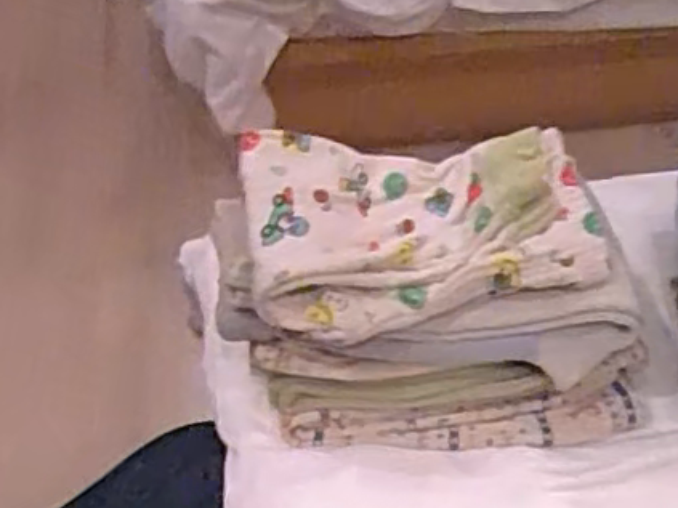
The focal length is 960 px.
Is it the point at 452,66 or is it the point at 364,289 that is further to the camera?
the point at 452,66

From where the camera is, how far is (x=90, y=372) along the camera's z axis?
5.231 feet

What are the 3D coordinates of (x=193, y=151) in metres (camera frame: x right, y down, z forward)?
(-0.225, -0.162, 1.530)

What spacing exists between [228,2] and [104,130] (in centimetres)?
42.8

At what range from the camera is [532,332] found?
64.7 cm

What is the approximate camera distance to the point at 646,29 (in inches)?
57.16

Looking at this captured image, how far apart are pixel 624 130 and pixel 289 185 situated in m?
1.152

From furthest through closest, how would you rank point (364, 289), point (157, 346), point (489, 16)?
point (157, 346)
point (489, 16)
point (364, 289)

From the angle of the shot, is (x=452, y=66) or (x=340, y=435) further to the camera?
(x=452, y=66)

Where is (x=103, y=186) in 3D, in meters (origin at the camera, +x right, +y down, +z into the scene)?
(-0.387, -0.114, 1.638)

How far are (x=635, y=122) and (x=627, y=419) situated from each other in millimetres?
1066

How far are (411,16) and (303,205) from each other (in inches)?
29.93

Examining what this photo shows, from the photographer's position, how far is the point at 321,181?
656 mm

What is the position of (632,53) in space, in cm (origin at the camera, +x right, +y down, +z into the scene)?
(47.1, -32.1, 150.2)

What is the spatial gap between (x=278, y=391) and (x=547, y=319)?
191 mm

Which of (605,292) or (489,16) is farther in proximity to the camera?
(489,16)

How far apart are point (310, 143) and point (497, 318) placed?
18.3cm

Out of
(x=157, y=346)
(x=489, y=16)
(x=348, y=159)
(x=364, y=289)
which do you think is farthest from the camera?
(x=157, y=346)

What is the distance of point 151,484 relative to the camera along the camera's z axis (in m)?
0.675

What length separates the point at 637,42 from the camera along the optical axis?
1478 millimetres

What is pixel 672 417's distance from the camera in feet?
2.280

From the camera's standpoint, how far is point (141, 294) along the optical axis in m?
1.584

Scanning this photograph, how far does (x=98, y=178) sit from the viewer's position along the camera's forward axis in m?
1.644
